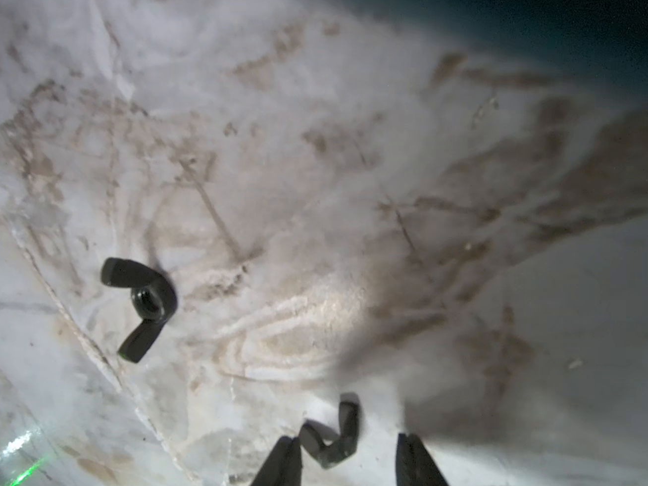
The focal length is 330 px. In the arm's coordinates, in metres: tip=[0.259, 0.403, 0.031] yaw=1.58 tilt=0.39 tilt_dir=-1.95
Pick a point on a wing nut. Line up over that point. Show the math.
Wing nut: pixel (334, 443)
Going straight down, the gripper lands at: (360, 431)
Offset right in the picture ~ -0.008 m
Offset up in the picture ~ -0.007 m
Picture right, in the arm's axes = (cos(yaw), sin(yaw)) = (cos(1.58), sin(1.58)) = (-0.009, 1.000)
Picture up, in the arm's axes = (-sin(yaw), cos(yaw)) = (-1.000, -0.009)
Move = offset right * picture right + offset up * picture up = -0.008 * (-0.009, 1.000) + (-0.007) * (-1.000, -0.009) = (0.007, -0.008) m
Goal = tip + move = (0.259, 0.403) + (0.007, -0.008) = (0.266, 0.395) m
Distance to move = sqrt(0.007**2 + (-0.008)**2) = 0.011 m
Lined up before the move (within 0.02 m)? 0.011 < 0.02, so yes
